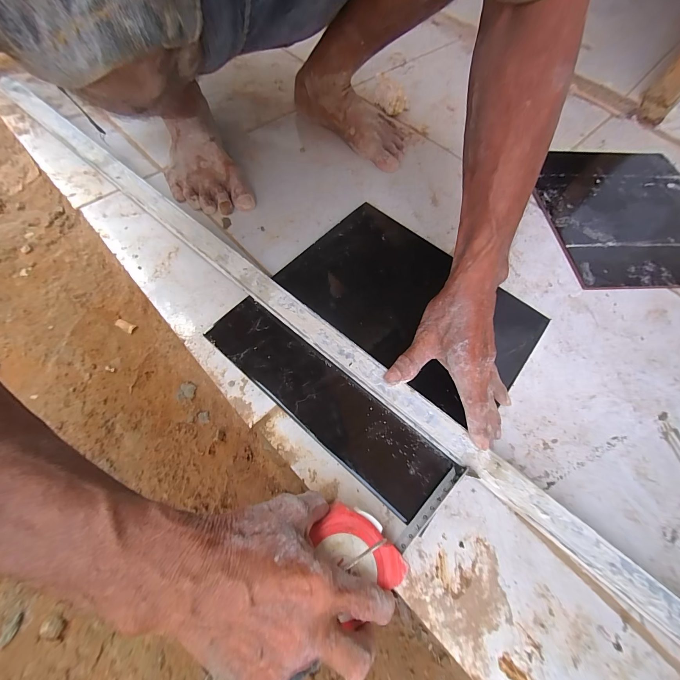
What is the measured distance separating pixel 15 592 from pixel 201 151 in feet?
1.673

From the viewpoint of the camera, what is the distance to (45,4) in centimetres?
12.6

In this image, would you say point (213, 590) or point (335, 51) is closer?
point (213, 590)

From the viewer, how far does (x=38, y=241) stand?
0.402 m

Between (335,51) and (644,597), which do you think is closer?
(644,597)

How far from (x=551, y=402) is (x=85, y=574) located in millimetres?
406

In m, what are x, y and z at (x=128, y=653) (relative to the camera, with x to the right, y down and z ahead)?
(-0.173, 0.256, 0.236)

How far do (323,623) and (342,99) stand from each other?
0.616 metres

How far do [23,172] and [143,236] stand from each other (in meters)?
0.273

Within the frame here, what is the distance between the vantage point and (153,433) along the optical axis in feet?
1.001

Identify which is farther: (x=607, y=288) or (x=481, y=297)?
(x=607, y=288)

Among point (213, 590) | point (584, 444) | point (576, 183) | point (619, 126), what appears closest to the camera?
point (213, 590)

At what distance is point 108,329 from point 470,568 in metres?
0.460

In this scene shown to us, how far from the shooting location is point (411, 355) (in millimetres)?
284

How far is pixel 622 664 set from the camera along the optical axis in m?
0.237

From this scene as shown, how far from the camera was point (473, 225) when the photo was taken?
25.7 centimetres

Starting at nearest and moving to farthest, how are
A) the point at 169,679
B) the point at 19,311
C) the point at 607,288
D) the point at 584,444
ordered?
the point at 169,679
the point at 584,444
the point at 19,311
the point at 607,288

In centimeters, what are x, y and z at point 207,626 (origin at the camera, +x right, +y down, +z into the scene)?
(-6.9, 15.0, 15.2)

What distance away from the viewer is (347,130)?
0.475m

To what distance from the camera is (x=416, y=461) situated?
28.1cm

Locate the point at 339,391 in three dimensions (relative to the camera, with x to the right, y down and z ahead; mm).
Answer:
(-1, 55, 305)

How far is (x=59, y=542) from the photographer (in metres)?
0.136

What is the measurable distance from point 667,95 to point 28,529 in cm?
103.1
